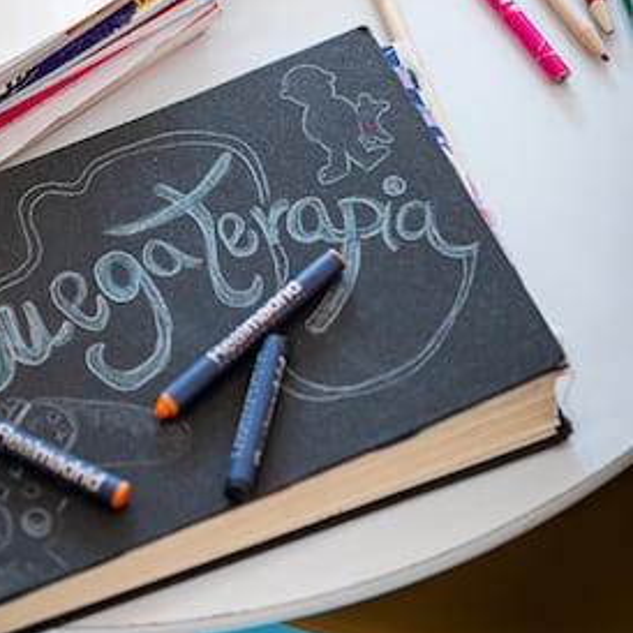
What length does the blue wax crayon at (248,333) have?
About 3.3 inches.
In this picture, how far from the camera is the black sketchbook?
38.3 inches.
